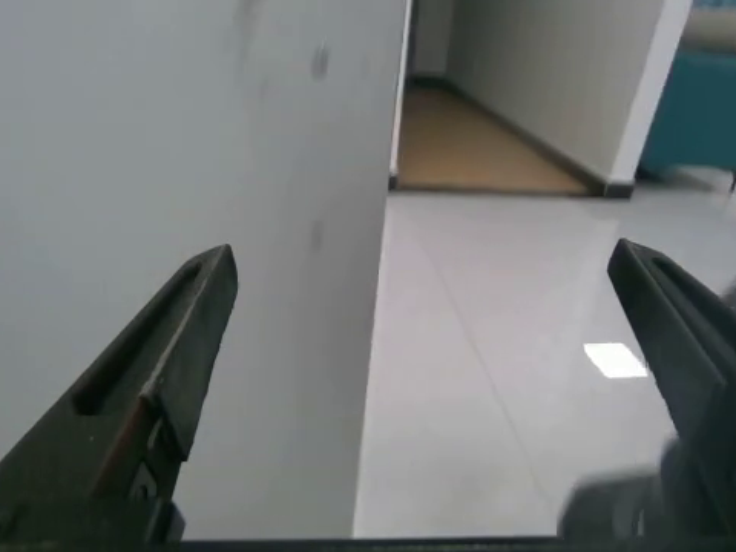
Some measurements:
Operator: Along the viewing direction, how far away is pixel (x=169, y=241) (centimetres)? Digits only.
Robot: 31.8
Operator: How far off is pixel (x=713, y=393) from whoever took this picture (centimetres)? Digits only.
Robot: 8.1
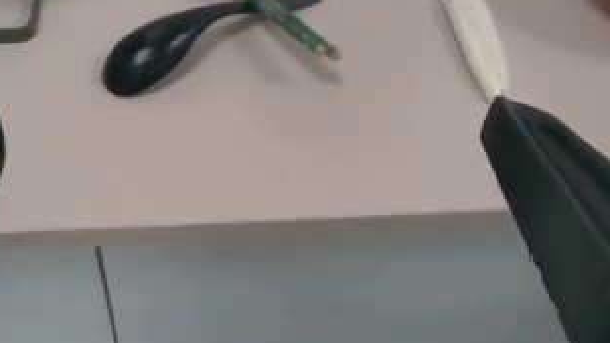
Operator: Along the viewing direction, how far away is the spoon at (x=186, y=30) (centimetres)? Digits only.
Robot: 36.1
Operator: How far off is pixel (x=103, y=288) from whoever took this picture (centimetres)? Digits only.
Robot: 38.3
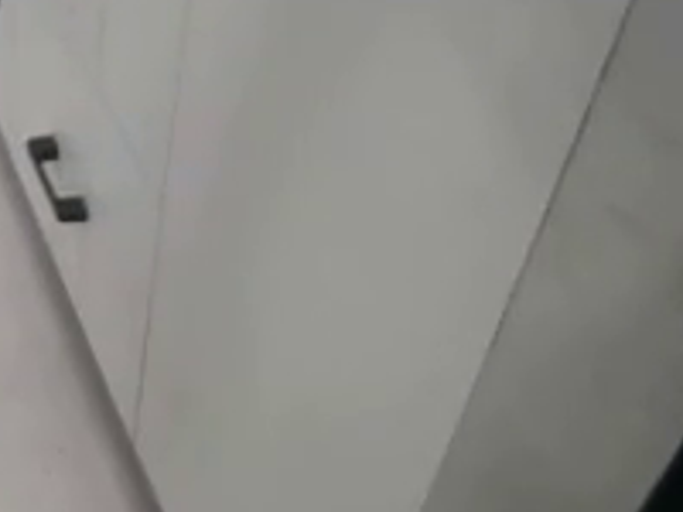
Operator: Along the viewing direction, how far away is pixel (x=15, y=192) (centimetres)? Digits only.
Robot: 120.1
Operator: How far off is pixel (x=11, y=189) from whoever took this picture (centimetres)? Digits only.
Robot: 120.6
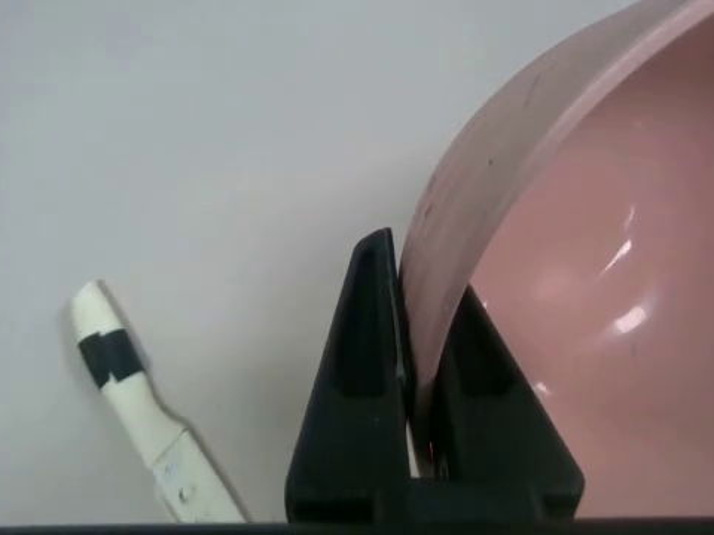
Operator: Along the viewing direction, how far away is pixel (x=319, y=49) (centimetres)? Digits only.
Robot: 39.7
Operator: How far off is the white utensil at (x=136, y=409) from whoever took this picture (centimetres)? Digits only.
Robot: 23.5
